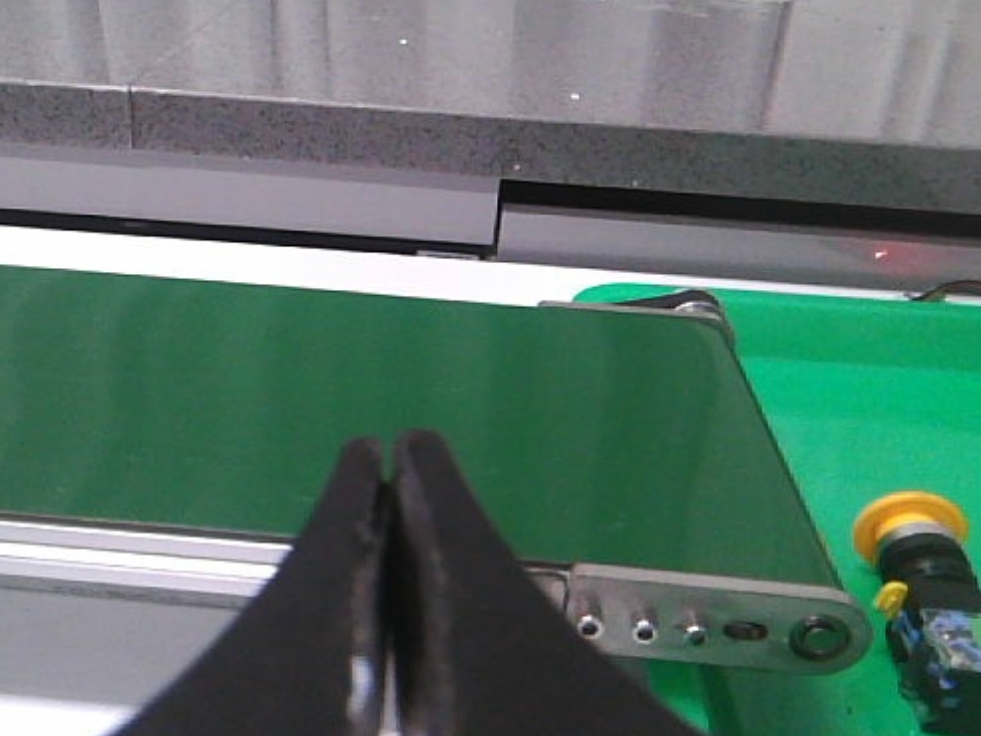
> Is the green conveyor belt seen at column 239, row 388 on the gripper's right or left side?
Left!
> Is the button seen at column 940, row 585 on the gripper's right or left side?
Right!
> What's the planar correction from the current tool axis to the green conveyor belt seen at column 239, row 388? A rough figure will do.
Go 6 centimeters left and 10 centimeters down.
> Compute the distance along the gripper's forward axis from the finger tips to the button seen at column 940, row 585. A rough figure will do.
17 centimeters or so.
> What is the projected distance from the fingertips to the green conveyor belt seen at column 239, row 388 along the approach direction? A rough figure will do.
Around 20 centimeters to go.
